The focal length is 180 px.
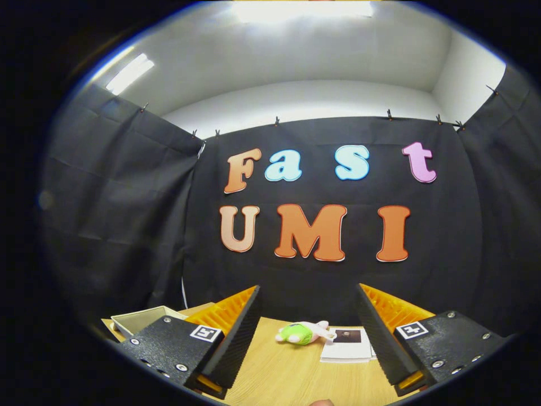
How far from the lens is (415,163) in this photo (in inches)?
30.33

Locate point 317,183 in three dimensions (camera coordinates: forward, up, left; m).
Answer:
(0.982, 0.124, -0.254)

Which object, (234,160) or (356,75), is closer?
(234,160)

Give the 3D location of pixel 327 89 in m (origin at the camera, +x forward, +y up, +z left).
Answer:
(2.260, 2.048, -0.761)

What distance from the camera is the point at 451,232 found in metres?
0.573

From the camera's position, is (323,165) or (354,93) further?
(354,93)

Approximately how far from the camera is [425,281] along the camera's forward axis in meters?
0.567

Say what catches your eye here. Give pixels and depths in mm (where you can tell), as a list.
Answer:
- wooden table (292, 378)
- white booklet (347, 345): 399 mm

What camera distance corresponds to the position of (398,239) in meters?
0.705

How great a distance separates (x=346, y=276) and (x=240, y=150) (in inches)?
47.47

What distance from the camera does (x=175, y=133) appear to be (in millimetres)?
1385

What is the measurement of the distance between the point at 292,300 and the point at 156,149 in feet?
4.970

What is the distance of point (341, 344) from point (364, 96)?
3.053 m

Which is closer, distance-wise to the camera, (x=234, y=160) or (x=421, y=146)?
(x=421, y=146)

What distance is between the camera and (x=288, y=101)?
2391 millimetres

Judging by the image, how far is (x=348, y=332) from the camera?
49.9cm

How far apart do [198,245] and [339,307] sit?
1000 millimetres

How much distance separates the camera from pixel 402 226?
0.715 metres
